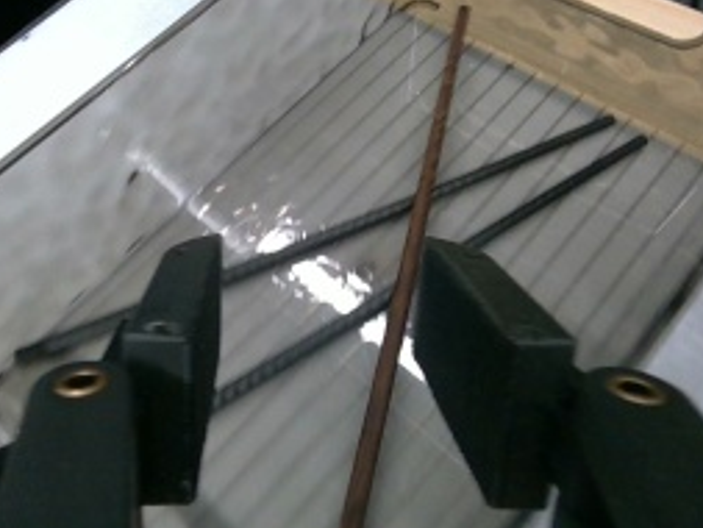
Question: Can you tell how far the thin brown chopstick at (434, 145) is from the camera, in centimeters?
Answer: In this image, the depth of the thin brown chopstick at (434, 145) is roughly 24 cm.

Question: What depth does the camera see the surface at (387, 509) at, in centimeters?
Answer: The z-distance from the camera to the surface at (387, 509) is 19 cm.

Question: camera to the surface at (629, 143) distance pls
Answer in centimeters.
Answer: From the viewpoint of this photo, the surface at (629, 143) is 24 cm away.

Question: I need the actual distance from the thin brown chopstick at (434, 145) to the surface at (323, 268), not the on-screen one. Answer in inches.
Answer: The distance separating the thin brown chopstick at (434, 145) and the surface at (323, 268) is roughly 3 in.

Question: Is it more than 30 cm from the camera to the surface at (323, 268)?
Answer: Nope.

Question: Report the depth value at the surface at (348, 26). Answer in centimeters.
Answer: The surface at (348, 26) lies at roughly 26 cm from the camera.

